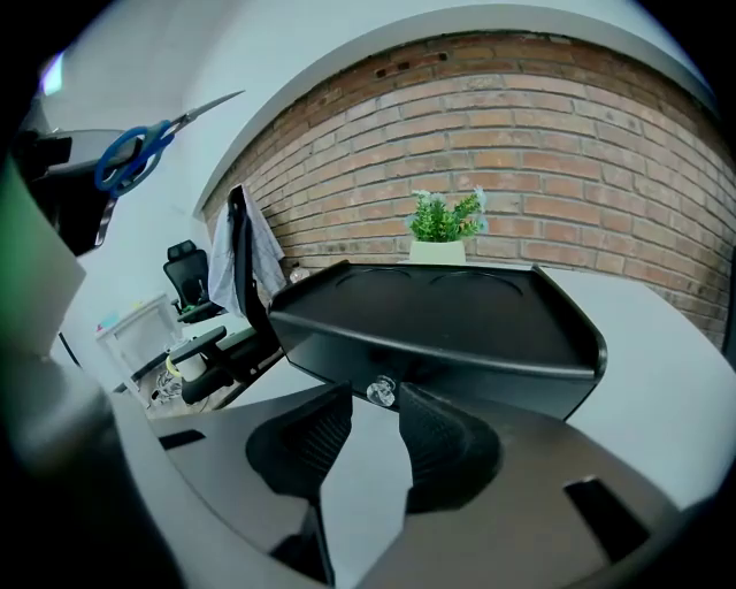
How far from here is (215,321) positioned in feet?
2.53

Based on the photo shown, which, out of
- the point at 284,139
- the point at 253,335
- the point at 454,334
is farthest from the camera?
the point at 253,335

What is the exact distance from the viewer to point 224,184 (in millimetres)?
1039

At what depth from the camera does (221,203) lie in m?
1.18

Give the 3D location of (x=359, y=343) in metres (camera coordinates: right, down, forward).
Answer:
(-0.007, 0.033, 0.111)

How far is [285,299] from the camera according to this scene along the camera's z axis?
163 mm

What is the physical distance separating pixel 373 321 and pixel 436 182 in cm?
48.6

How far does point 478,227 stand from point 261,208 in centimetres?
111.6

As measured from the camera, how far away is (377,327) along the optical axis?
0.376 ft

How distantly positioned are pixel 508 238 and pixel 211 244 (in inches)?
106.48

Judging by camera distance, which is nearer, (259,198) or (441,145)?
(441,145)

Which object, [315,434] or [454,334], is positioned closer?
[315,434]

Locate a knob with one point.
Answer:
(376, 392)

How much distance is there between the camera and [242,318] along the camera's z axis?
2.937ft

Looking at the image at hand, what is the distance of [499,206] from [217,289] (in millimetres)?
1231

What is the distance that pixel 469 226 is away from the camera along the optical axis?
313 millimetres

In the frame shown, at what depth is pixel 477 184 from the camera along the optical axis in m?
0.38

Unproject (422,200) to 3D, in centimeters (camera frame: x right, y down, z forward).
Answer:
(10.8, -19.2, 32.8)
